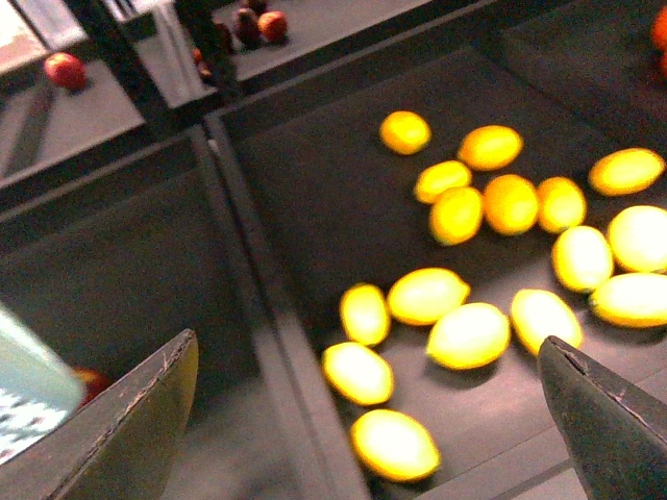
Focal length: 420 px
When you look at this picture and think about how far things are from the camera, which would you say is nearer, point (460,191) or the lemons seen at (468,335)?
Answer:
the lemons seen at (468,335)
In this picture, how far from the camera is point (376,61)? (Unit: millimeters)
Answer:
793 mm
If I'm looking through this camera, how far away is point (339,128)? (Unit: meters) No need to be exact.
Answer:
0.79 m
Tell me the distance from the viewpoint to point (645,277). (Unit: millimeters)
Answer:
421 mm
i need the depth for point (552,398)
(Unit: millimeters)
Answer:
95 mm
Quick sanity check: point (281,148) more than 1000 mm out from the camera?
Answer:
nope
